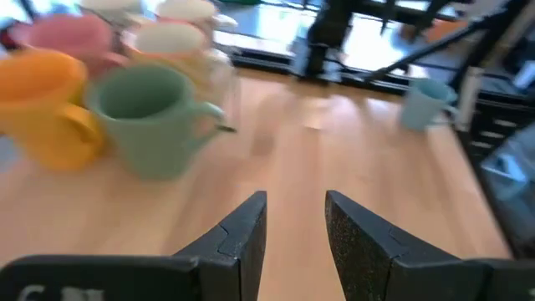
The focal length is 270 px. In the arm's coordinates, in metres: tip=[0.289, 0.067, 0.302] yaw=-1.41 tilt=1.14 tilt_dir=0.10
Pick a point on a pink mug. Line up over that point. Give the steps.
Pink mug: pixel (75, 34)
Spot straight below the gripper: below the image
Gap right in the image ≈ -0.232 m
Gap up in the image ≈ 0.256 m
Image right, in the arm's axes = (cos(yaw), sin(yaw)) = (cos(-1.41), sin(-1.41)) = (0.160, -0.987)
Image up, in the arm's axes = (-sin(yaw), cos(yaw)) = (0.987, 0.160)
Move = gap right * image right + gap up * image up = -0.232 * (0.160, -0.987) + 0.256 * (0.987, 0.160) = (0.216, 0.270) m
Goal = tip + move = (0.289, 0.067) + (0.216, 0.270) = (0.505, 0.337) m
Length of the move = sqrt(0.216^2 + 0.270^2) = 0.346 m
Lined up before the move (within 0.02 m)? 0.346 >= 0.02, so no
